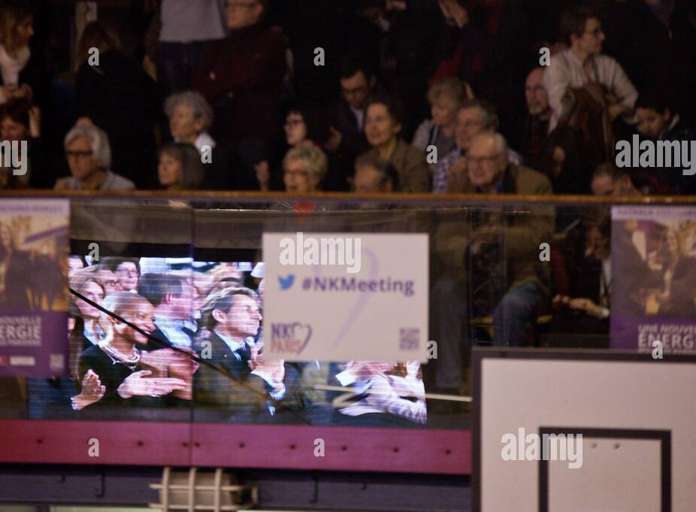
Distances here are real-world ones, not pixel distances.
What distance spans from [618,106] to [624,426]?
2.01 meters

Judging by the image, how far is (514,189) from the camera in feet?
40.4

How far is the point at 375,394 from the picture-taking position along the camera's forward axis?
1214cm

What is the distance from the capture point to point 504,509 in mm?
11602

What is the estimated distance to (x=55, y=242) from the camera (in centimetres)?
1257

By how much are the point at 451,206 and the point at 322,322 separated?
3.35 ft

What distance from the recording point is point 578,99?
12.3 metres

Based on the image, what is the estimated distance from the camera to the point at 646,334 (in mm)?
11980

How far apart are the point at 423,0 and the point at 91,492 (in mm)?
3606

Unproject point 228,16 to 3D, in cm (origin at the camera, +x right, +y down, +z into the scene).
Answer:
(-73, -146, 1262)

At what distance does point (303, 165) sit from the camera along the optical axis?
12.5 meters

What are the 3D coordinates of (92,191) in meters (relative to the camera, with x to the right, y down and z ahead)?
(-1.55, -0.39, 12.58)

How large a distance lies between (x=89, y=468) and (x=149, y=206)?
64.5 inches

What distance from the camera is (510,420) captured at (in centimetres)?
1165

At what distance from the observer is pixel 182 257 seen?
12.4m

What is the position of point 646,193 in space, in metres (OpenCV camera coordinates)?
(1.76, -0.37, 12.23)

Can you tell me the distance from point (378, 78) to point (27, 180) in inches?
89.2

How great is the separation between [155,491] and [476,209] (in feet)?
8.57
